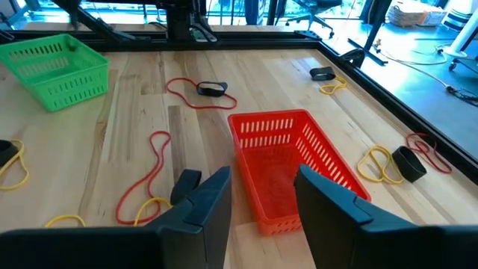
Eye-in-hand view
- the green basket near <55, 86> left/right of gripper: left
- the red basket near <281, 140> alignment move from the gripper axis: 4.2 cm right / 7.4 cm down
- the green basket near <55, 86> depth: 34.0 cm
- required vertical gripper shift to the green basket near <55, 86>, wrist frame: 0.2 cm up
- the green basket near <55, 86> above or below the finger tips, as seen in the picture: above
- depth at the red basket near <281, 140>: 34.9 cm
